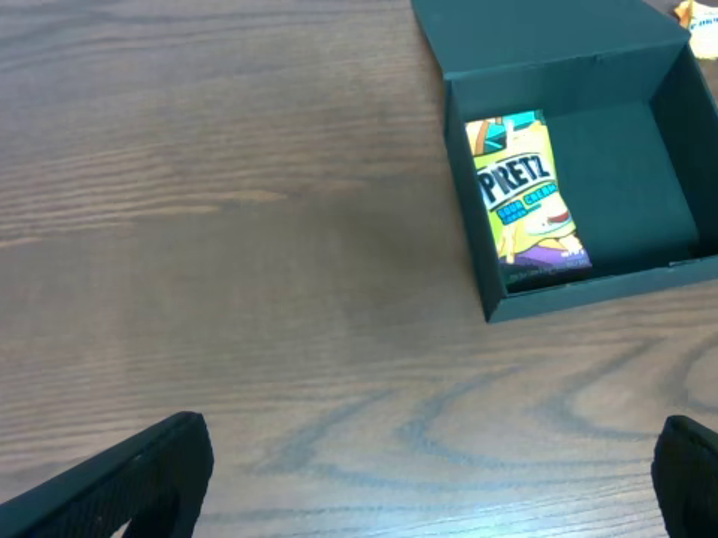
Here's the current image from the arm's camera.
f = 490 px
does the gripper need to shift left to line up with the lid @ x=489, y=35
Yes or no?

no

Tell me how far into the scene the lid @ x=489, y=35 sits, measured from the camera. [centimetres] Tell me briefly.

About 40.8 cm from the camera.

In the gripper's camera frame: up or down to point at the lid @ x=489, y=35? Tell me briefly.

Direction: up.

